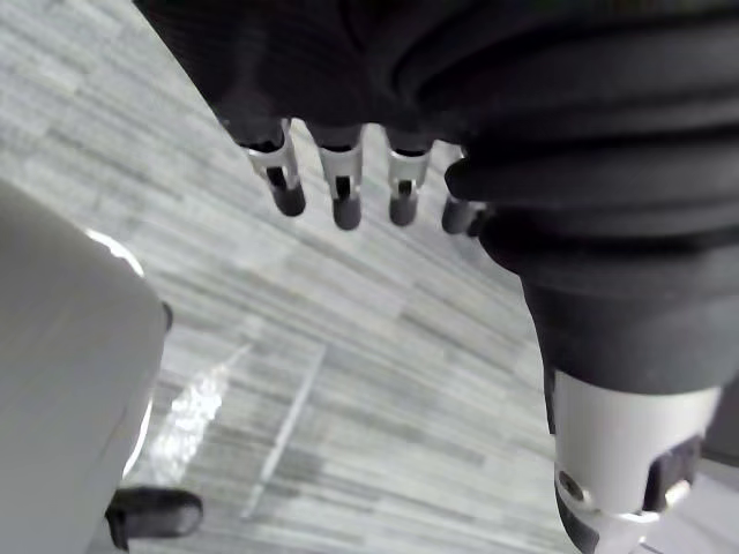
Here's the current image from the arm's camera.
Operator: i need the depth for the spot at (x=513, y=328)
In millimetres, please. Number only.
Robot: 860
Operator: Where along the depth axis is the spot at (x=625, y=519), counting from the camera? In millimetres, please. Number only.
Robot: 114
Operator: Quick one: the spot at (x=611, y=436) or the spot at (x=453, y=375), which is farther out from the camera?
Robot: spot at (x=453, y=375)
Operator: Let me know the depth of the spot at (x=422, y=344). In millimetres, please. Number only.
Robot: 736
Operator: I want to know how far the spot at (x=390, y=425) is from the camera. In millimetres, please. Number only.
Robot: 696
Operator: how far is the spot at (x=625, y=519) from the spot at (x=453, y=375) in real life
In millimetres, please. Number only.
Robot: 670
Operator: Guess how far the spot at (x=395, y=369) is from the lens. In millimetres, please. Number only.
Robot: 706
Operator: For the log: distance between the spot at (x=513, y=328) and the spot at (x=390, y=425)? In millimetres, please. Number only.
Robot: 387
